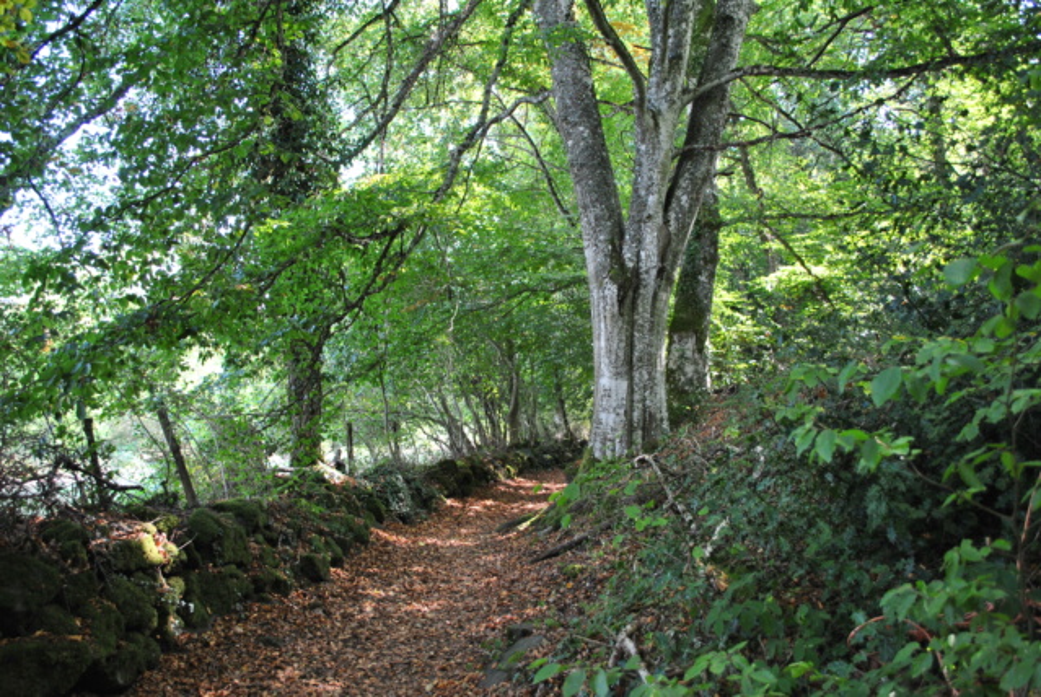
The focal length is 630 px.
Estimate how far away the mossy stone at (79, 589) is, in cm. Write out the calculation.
Endpoints: (79, 572), (79, 610)
Physical size ~ 25.8 cm
Apparent size = 610 - 572 = 38 px
Depth = focal length * physical size / apparent size = 630 * 25.8 / 38 = 427.7 cm
